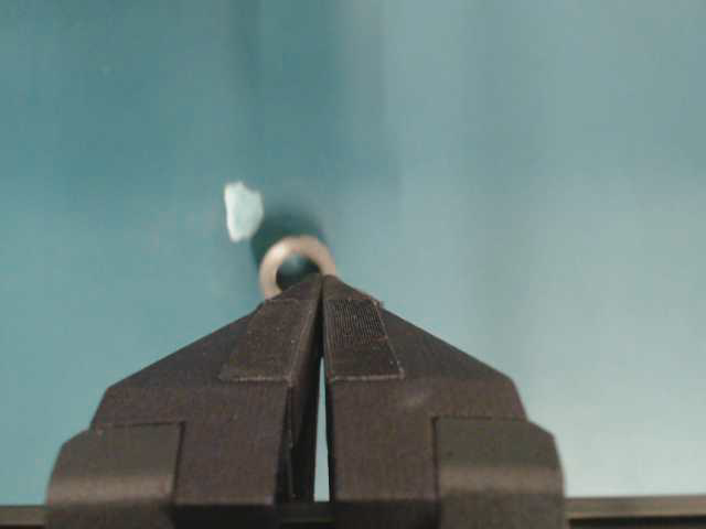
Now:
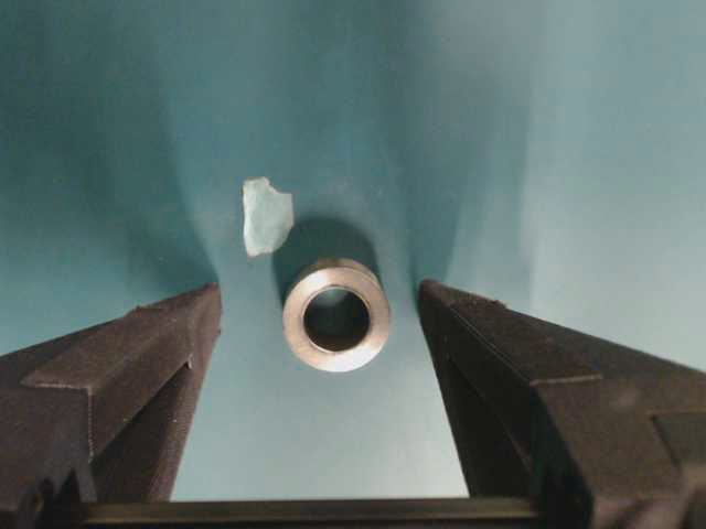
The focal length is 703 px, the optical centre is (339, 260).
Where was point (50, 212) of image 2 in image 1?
[87, 220]
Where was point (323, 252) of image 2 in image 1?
[286, 233]
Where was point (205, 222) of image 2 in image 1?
[199, 218]
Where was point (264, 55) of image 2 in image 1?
[231, 95]
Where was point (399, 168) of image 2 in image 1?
[336, 166]
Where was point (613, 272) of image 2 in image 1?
[504, 229]
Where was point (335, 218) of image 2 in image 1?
[293, 207]
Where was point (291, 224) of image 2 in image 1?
[262, 214]
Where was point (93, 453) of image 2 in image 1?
on the gripper
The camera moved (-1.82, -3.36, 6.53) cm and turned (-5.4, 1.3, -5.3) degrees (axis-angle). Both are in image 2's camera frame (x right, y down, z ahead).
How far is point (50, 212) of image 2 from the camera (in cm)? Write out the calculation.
Same point in image 1: (87, 220)
Lens distortion: small
Corrected for the turn = (87, 220) rotated by (5.4, -1.3, 5.3) degrees = (74, 128)
Parallax in y = 128 - 212 = -84 px
Pixels from centre = 128 - 260 = -132 px
Depth = (focal length * move down - pixels from centre * move ahead) / parallax = (703 * (-3.36) - (-132) * 6.53) / (-84) = (-2362.08 - (-861.96)) / (-84) = -1500.12 / (-84) = 17.9 cm
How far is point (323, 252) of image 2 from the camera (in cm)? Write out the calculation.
Same point in image 1: (286, 233)
Lens distortion: small
Corrected for the turn = (286, 233) rotated by (5.4, -1.3, 5.3) degrees = (275, 161)
Parallax in y = 161 - 252 = -91 px
Pixels from centre = 161 - 260 = -99 px
Depth = (focal length * move down - pixels from centre * move ahead) / parallax = (703 * (-3.36) - (-99) * 6.53) / (-91) = (-2362.08 - (-646.47)) / (-91) = -1715.61 / (-91) = 18.9 cm
